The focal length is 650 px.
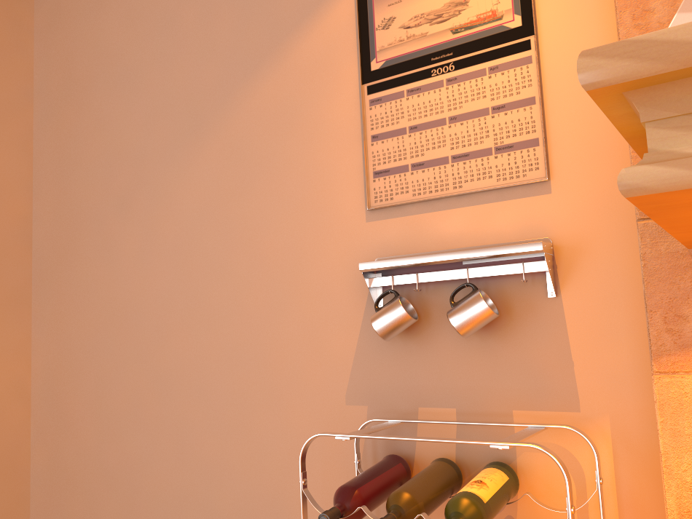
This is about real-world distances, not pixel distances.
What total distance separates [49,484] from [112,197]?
95cm

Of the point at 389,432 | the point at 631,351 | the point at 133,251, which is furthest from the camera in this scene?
the point at 133,251

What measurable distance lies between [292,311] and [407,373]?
0.35 metres

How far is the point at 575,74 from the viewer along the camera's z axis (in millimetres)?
1262

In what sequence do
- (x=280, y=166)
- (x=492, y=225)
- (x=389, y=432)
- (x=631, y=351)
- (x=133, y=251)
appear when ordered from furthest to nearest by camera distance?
(x=133, y=251)
(x=280, y=166)
(x=389, y=432)
(x=492, y=225)
(x=631, y=351)

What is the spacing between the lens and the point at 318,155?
159 cm

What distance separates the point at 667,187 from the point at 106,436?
183cm

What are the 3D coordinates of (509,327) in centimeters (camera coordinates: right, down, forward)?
(33, 14, 130)

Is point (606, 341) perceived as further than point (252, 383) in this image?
No

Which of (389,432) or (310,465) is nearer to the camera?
(389,432)

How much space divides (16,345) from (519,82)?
180cm

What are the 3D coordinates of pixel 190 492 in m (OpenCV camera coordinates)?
(-0.42, 0.63, 1.75)

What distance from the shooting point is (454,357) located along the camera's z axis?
136cm

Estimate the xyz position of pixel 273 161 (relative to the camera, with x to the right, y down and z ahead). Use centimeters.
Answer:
(-19, -25, 167)

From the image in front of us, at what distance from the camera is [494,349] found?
1311 millimetres

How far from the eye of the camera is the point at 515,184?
130 centimetres

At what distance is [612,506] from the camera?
3.84 ft

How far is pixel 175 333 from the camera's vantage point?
1820 millimetres

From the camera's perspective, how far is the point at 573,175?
4.10 ft

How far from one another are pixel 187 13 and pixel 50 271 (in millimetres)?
966

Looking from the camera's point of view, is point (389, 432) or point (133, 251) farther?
point (133, 251)

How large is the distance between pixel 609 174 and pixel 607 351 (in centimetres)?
33

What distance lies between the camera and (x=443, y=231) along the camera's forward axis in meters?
1.39
